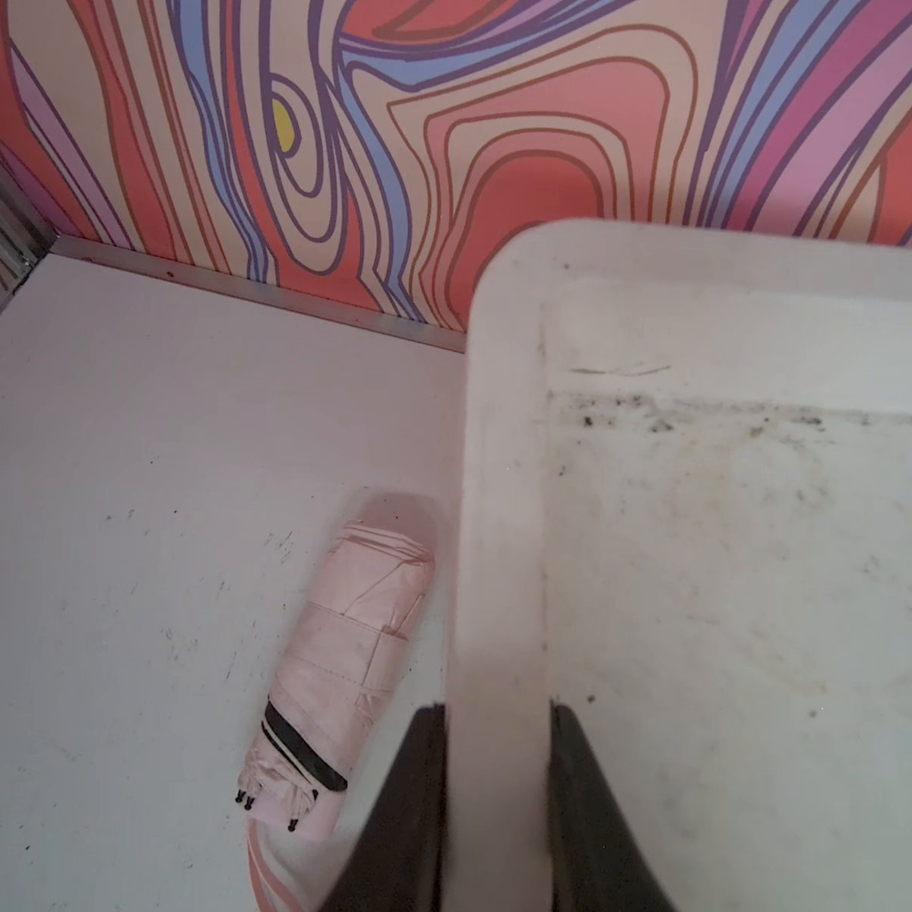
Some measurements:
Query: What's the distance from my viewpoint to the fabric at (340, 666)?
(a) 16cm
(b) 28cm
Result: b
Query: Ignore everything else; how wide is the fabric at (340, 666)?
(a) 6cm
(b) 10cm
Result: a
